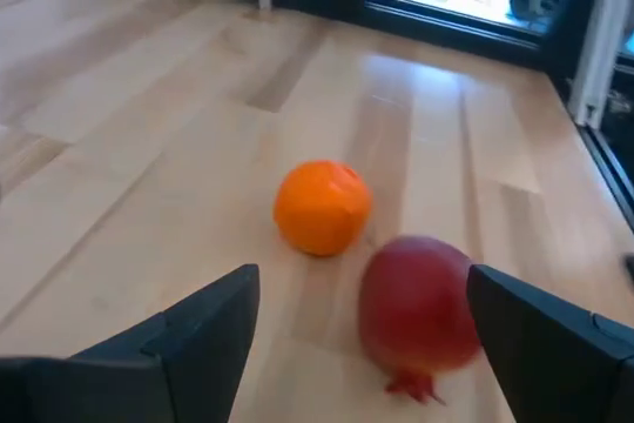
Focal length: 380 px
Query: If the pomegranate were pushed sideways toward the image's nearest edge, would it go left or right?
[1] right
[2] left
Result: [1] right
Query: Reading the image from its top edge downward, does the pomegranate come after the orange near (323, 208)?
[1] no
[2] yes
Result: [2] yes
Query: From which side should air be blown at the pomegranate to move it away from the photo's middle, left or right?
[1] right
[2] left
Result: [2] left
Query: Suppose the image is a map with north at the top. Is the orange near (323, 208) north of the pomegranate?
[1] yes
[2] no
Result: [1] yes
